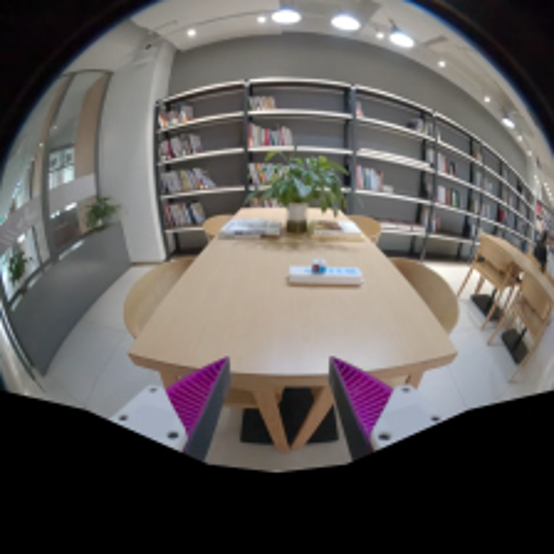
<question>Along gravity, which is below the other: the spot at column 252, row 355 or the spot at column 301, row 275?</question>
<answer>spot at column 252, row 355</answer>
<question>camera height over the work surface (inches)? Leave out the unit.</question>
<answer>11.8</answer>
